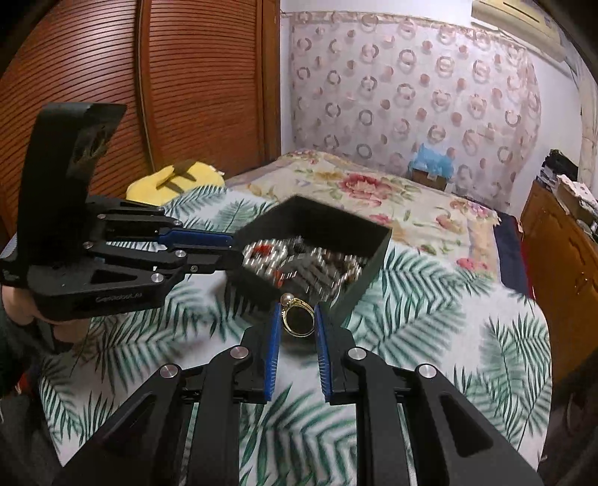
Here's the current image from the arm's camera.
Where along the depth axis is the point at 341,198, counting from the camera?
about 1007 millimetres
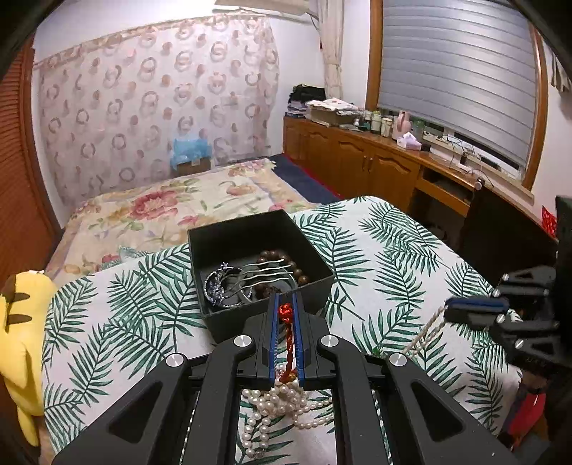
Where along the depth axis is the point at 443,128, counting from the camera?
about 1194 millimetres
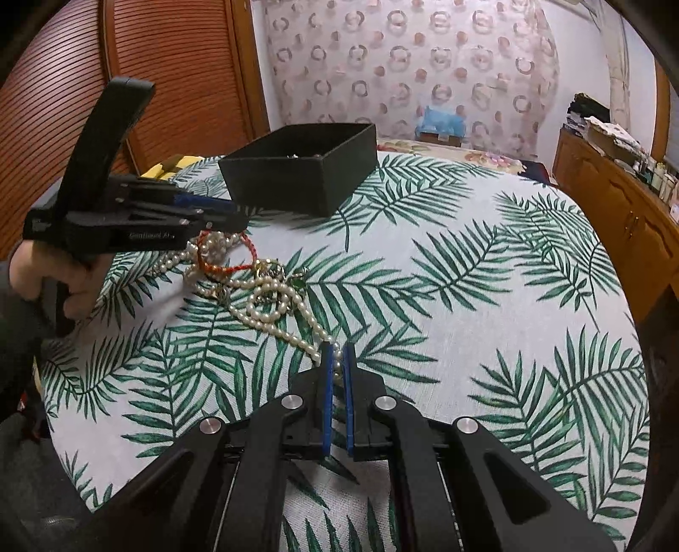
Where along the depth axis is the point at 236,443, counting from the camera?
about 59 millimetres
